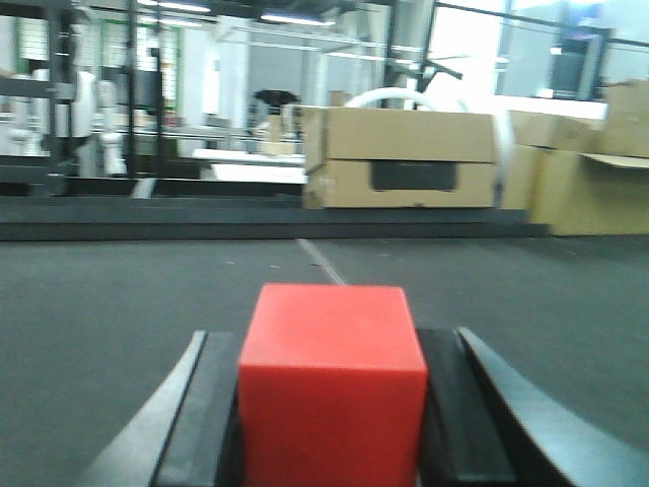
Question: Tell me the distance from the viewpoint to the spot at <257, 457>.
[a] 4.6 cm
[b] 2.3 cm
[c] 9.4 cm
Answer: [c]

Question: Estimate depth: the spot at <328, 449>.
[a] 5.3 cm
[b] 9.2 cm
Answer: [b]

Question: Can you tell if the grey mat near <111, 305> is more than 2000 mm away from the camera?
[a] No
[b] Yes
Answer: [a]

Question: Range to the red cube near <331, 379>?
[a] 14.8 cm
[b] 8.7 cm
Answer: [b]

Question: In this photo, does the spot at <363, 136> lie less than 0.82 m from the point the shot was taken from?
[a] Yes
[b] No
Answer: [b]

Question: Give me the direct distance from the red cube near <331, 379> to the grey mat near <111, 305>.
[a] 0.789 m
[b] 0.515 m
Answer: [a]

